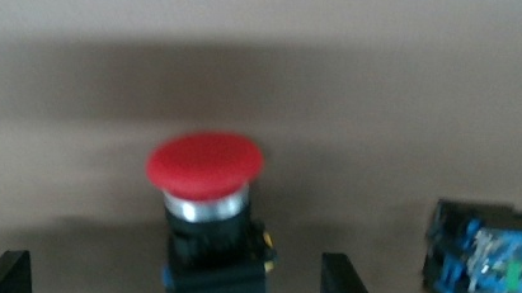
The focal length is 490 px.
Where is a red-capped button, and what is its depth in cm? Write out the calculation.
Pixel: (206, 166)
Opposite edges: (146, 166), (262, 166)
Size in the image = 262 - 146 = 116 px
True size: about 3.8 cm
Depth = focal length * true size / size in the image = 490 * 3.8 / 116 = 16.1 cm
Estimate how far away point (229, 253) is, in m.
0.163
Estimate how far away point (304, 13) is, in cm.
17.4
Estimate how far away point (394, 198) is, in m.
0.192
